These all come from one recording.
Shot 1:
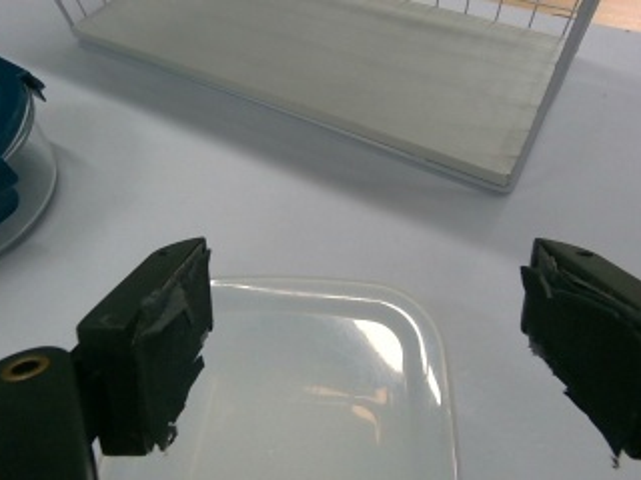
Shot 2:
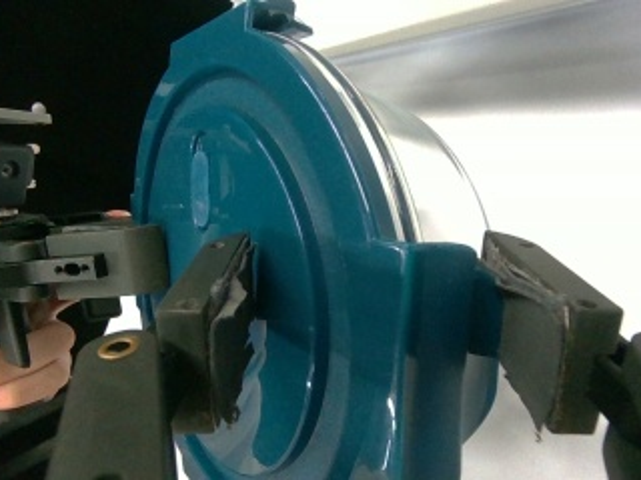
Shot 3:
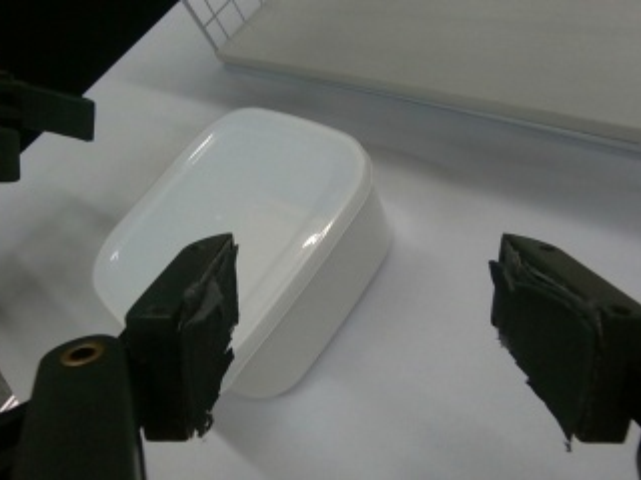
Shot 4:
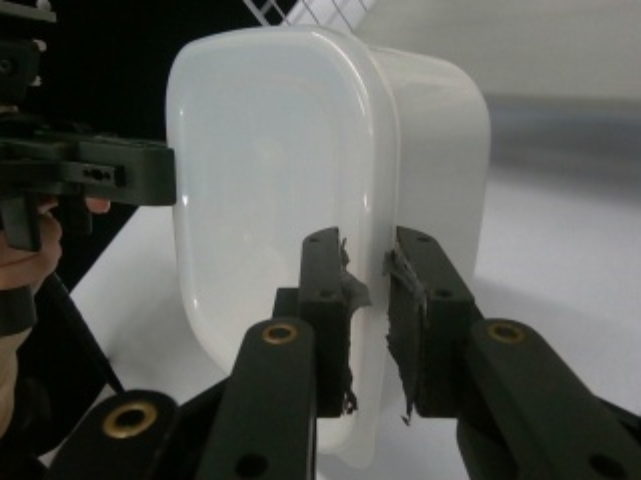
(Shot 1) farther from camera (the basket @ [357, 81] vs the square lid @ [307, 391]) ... The basket
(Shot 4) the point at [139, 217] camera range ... 47.1 cm
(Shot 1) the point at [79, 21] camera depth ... 39.2 cm
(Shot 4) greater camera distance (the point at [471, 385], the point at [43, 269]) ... The point at [43, 269]
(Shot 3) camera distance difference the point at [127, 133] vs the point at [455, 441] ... 22.4 cm
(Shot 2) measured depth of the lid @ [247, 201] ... 10.2 cm
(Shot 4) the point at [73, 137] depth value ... 19.4 cm
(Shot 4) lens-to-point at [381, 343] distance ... 10.2 cm
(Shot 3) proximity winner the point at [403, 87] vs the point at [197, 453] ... The point at [197, 453]
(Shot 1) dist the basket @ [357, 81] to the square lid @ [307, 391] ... 21.5 cm
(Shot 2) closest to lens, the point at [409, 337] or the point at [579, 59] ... The point at [409, 337]
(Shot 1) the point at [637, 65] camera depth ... 31.6 cm
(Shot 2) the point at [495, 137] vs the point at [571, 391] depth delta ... 11.3 cm
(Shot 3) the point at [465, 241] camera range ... 21.7 cm
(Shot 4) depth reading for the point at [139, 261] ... 42.4 cm
